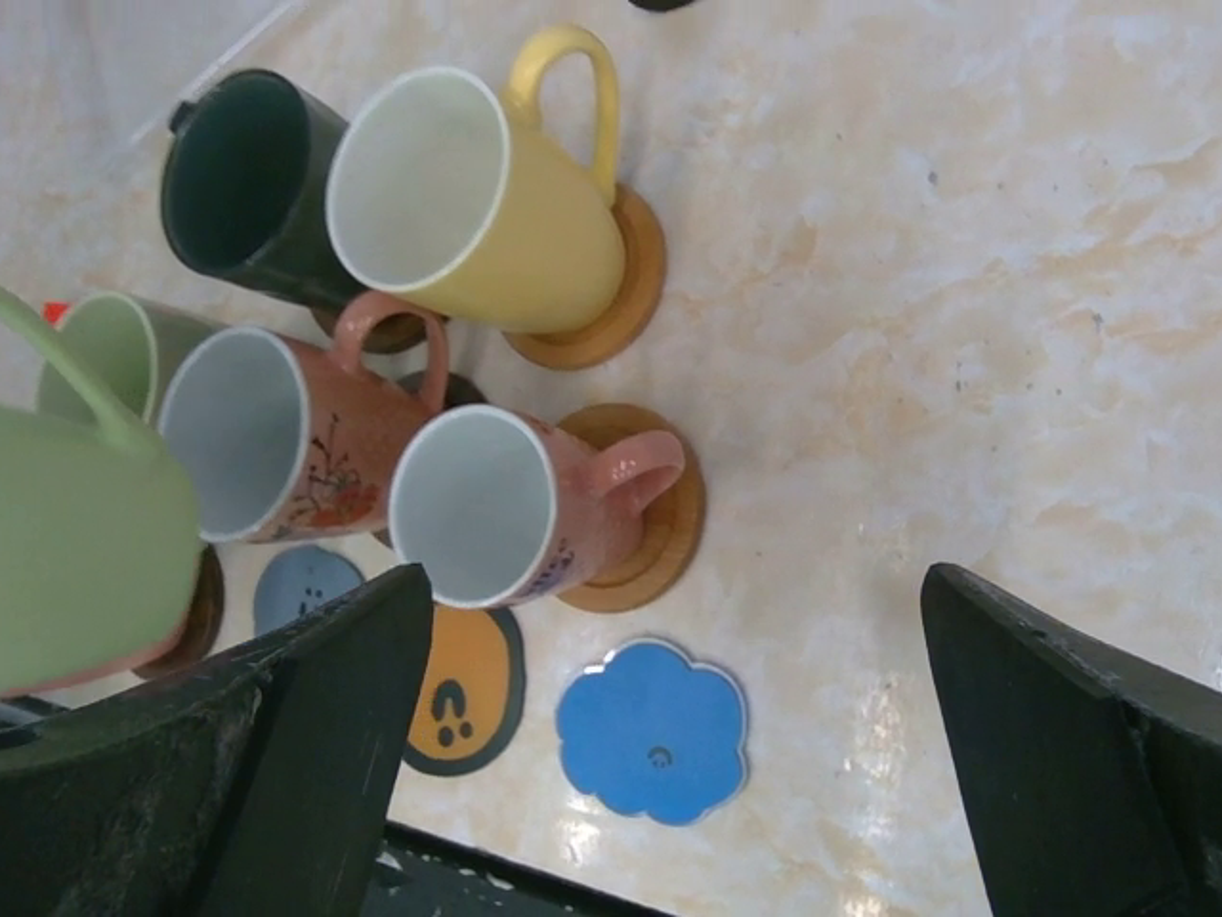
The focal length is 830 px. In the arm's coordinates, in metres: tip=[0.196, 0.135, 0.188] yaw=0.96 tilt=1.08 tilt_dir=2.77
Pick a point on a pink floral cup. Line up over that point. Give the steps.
Pink floral cup: at (514, 505)
Going straight down, the gripper lands at: (877, 591)
Error right in the picture ~ -0.119 m
Error up in the picture ~ 0.030 m
Picture right, in the arm's axes = (cos(yaw), sin(yaw)) = (cos(0.96), sin(0.96)) = (0.574, 0.819)
Picture up, in the arm's axes = (-sin(yaw), cos(yaw)) = (-0.819, 0.574)
Move = error right * picture right + error up * picture up = -0.119 * (0.574, 0.819) + 0.030 * (-0.819, 0.574) = (-0.093, -0.080) m
New position = tip + move = (0.196, 0.135) + (-0.093, -0.080) = (0.103, 0.055) m
Length of the move = sqrt((-0.093)**2 + (-0.080)**2) = 0.123 m
Lined up before moving (within 0.02 m)? 0.123 >= 0.02, so no
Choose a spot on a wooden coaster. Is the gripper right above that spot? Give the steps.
Wooden coaster: at (581, 348)
Going straight down, the gripper lands at: (877, 591)
Error right in the picture ~ -0.126 m
Error up in the picture ~ 0.107 m
Picture right, in the arm's axes = (cos(yaw), sin(yaw)) = (cos(0.96), sin(0.96)) = (0.574, 0.819)
Picture up, in the arm's axes = (-sin(yaw), cos(yaw)) = (-0.819, 0.574)
Move = error right * picture right + error up * picture up = -0.126 * (0.574, 0.819) + 0.107 * (-0.819, 0.574) = (-0.160, -0.042) m
New position = tip + move = (0.196, 0.135) + (-0.160, -0.042) = (0.036, 0.093) m
Length of the move = sqrt((-0.160)**2 + (-0.042)**2) = 0.165 m
Lined up (within 0.02 m)? 0.165 >= 0.02, so no
